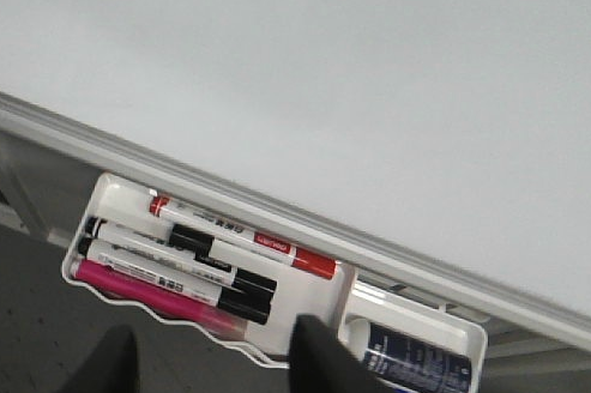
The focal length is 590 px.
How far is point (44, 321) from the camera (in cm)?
107.0
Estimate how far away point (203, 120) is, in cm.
26.8
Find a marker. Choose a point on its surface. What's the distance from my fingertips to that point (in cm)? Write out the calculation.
Where the fingertips would meet: pixel (220, 363), depth ≈ 11.7 cm
Marker: pixel (207, 225), depth ≈ 43.3 cm
Forward = object depth − fingertip depth = 43.3 − 11.7 = 31.6 cm
Right of the fingertips ≈ -0.7 cm
Down from the fingertips ≈ -1.6 cm
Distance = √(forward² + right² + down²) = √(31.6² + (-0.7)² + (-1.6)²) = 31.6 cm
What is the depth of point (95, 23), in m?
0.251
